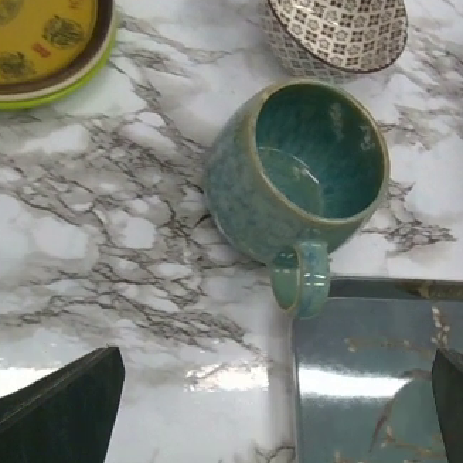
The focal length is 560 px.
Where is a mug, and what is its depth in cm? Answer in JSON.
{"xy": [298, 177], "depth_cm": 39.3}
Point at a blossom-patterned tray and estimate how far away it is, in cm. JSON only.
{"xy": [373, 462], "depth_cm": 37.1}
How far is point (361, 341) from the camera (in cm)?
39.1
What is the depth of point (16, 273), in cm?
31.0
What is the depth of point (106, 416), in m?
0.140
